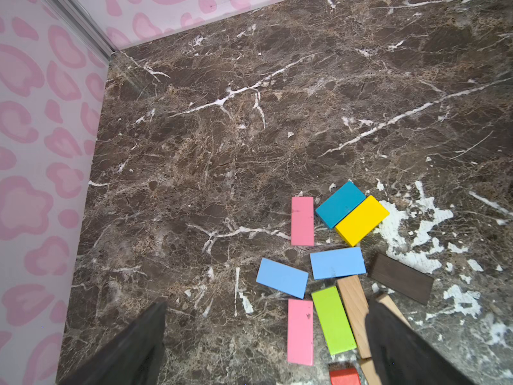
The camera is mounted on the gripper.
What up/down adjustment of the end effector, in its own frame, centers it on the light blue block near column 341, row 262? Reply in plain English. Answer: The up/down offset of the light blue block near column 341, row 262 from the tool axis, in the tool frame, is 98 mm down.
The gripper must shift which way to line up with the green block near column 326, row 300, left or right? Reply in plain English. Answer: Going by the photo, right.
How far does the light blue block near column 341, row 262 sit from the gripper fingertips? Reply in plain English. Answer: Distance is 187 mm.
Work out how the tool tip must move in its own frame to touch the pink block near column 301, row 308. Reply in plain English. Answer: The TCP reaches the pink block near column 301, row 308 after a tool-frame translation of 41 mm right, 138 mm down and 104 mm forward.
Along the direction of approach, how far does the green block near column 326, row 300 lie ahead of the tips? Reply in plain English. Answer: Approximately 106 mm.
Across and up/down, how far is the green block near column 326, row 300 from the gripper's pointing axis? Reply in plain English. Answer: In gripper coordinates, pointing the fingers straight at the green block near column 326, row 300 calls for a shift of 70 mm right and 128 mm down.
